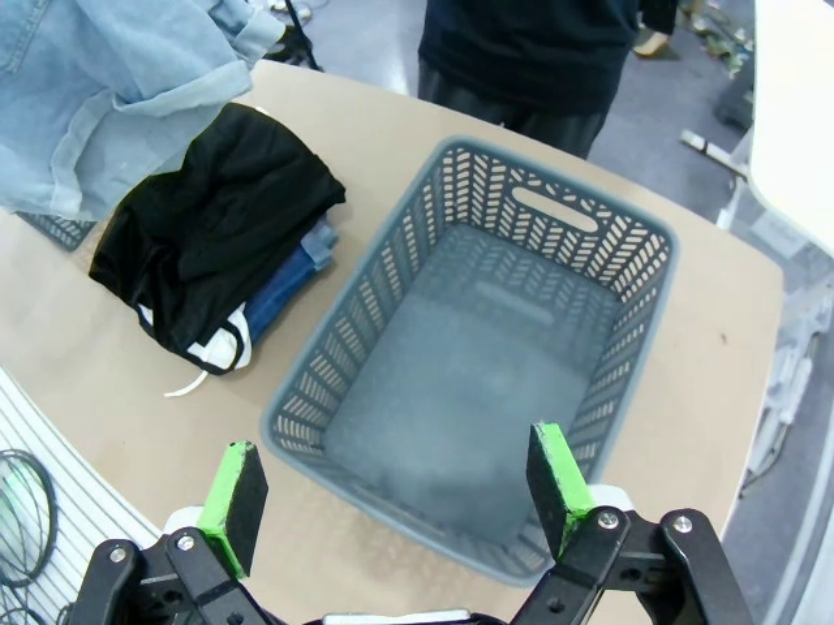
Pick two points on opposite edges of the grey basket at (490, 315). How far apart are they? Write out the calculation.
True size ≈ 22.1 cm
Edge pixels: (352, 277), (619, 427)
Size in pixels = √((619 - 352)² + (427 - 277)²) = 306 px
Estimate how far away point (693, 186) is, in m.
1.565
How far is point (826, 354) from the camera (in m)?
1.295
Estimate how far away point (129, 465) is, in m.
0.425
